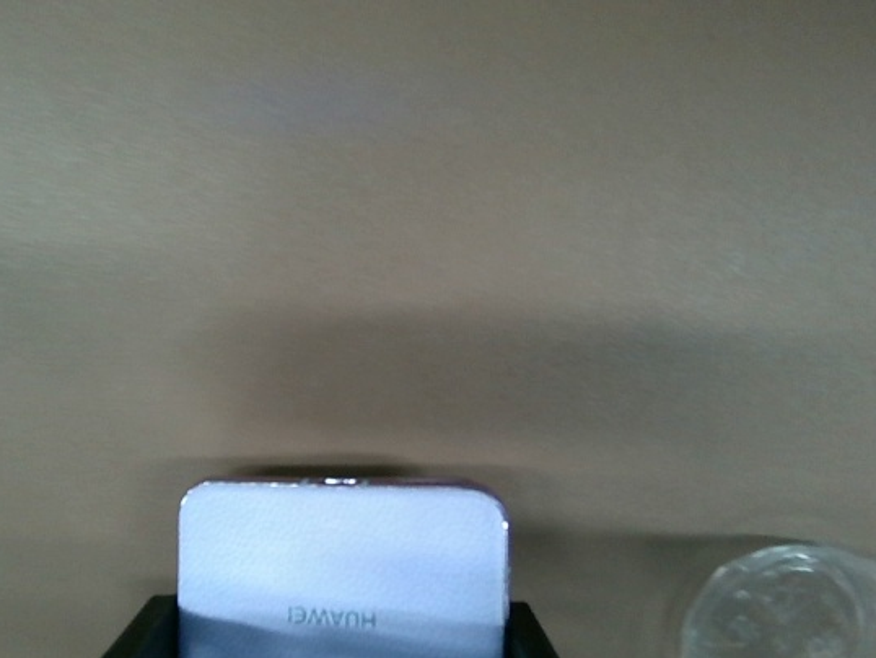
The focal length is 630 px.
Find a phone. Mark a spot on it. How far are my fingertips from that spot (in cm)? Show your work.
Where the fingertips would meet: at (346, 622), depth ~ 16.4 cm
Phone: at (342, 601), depth ~ 13.4 cm
Ahead = object depth - fingertip depth = 13.4 - 16.4 = -3.0 cm
Right of the fingertips ~ 0.1 cm
Down from the fingertips ~ -1.5 cm
Total distance = sqrt(ahead**2 + right**2 + down**2) = sqrt((-3.0)**2 + 0.1**2 + (-1.5)**2) = 3.4 cm
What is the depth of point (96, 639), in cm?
17.2
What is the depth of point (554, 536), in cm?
17.5
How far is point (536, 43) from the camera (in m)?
0.152
